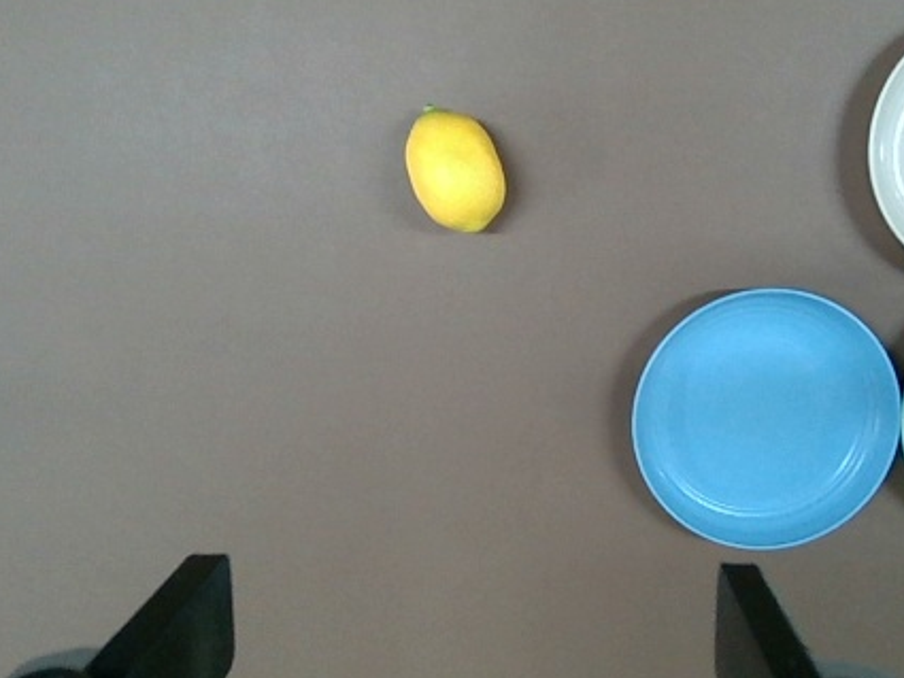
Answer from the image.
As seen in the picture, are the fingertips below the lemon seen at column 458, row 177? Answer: Yes.
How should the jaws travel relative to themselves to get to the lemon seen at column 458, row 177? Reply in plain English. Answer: Travel 1.4 inches to the left, 4.1 inches up and 15.7 inches forward.
